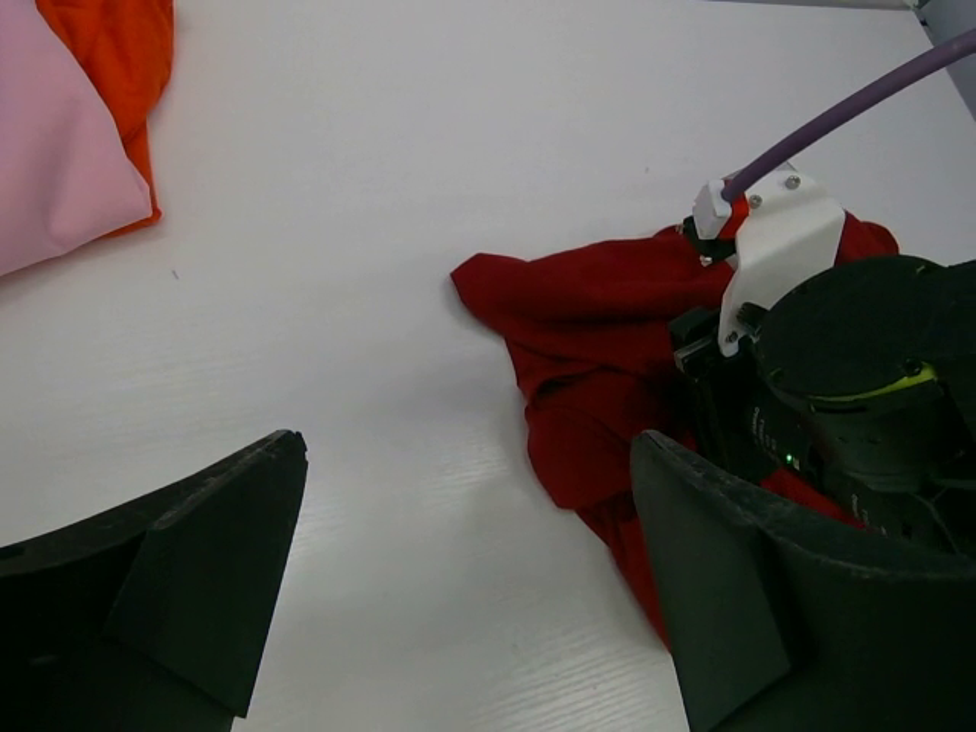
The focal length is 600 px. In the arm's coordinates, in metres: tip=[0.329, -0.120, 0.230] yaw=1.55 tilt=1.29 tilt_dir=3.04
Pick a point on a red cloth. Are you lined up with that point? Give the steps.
Red cloth: pixel (581, 316)
Spot straight below the gripper: (384, 540)
Offset right in the picture ≈ 0.111 m
Offset up in the picture ≈ 0.137 m
Picture right, in the arm's axes = (cos(yaw), sin(yaw)) = (cos(1.55), sin(1.55)) = (0.021, 1.000)
Picture up, in the arm's axes = (-sin(yaw), cos(yaw)) = (-1.000, 0.021)
Move = offset right · picture right + offset up · picture up = 0.111 · (0.021, 1.000) + 0.137 · (-1.000, 0.021) = (-0.135, 0.114) m
Goal = tip + move = (0.329, -0.120) + (-0.135, 0.114) = (0.194, -0.006) m
Distance to move = √((-0.135)² + 0.114²) = 0.177 m
Lined up (within 0.02 m)? 0.177 ≥ 0.02, so no
